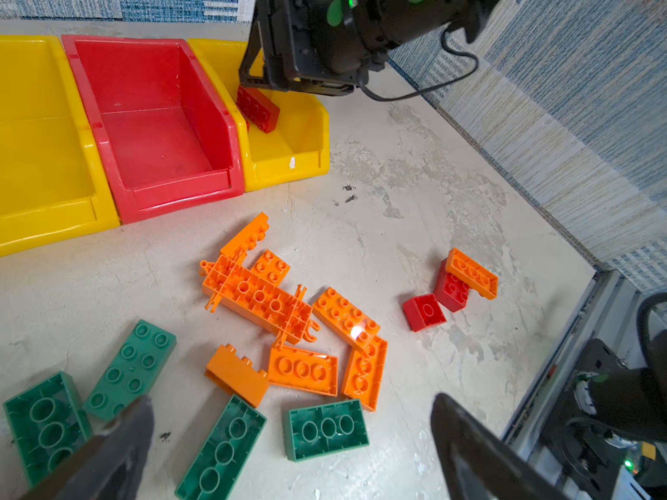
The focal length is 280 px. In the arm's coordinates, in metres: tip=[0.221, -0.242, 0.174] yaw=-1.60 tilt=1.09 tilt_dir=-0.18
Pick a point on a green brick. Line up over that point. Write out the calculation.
Green brick: at (207, 483)
Spot straight below the gripper: (233, 432)
Error right in the image ≈ -0.013 m
Error up in the image ≈ -0.028 m
Image right, in the arm's axes = (cos(yaw), sin(yaw)) = (cos(-1.60), sin(-1.60)) = (-0.029, -1.000)
Image up, in the arm's axes = (-sin(yaw), cos(yaw)) = (1.000, -0.029)
Move = error right * image right + error up * image up = -0.013 * (-0.029, -1.000) + (-0.028) * (1.000, -0.029) = (-0.028, 0.014) m
Target = tip + move = (0.221, -0.242) + (-0.028, 0.014) = (0.193, -0.228) m
Distance to move = sqrt((-0.028)^2 + 0.014^2) = 0.031 m
Lined up before moving (within 0.02 m)? 0.031 >= 0.02, so no
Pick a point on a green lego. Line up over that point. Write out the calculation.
Green lego: at (47, 418)
Spot straight below the gripper: (233, 432)
Error right in the image ≈ -0.118 m
Error up in the image ≈ 0.005 m
Image right, in the arm's axes = (cos(yaw), sin(yaw)) = (cos(-1.60), sin(-1.60)) = (-0.029, -1.000)
Image up, in the arm's axes = (-sin(yaw), cos(yaw)) = (1.000, -0.029)
Move = error right * image right + error up * image up = -0.118 * (-0.029, -1.000) + 0.005 * (1.000, -0.029) = (0.008, 0.118) m
Target = tip + move = (0.221, -0.242) + (0.008, 0.118) = (0.229, -0.124) m
Distance to move = sqrt(0.008^2 + 0.118^2) = 0.118 m
Lined up before moving (within 0.02 m)? 0.118 >= 0.02, so no
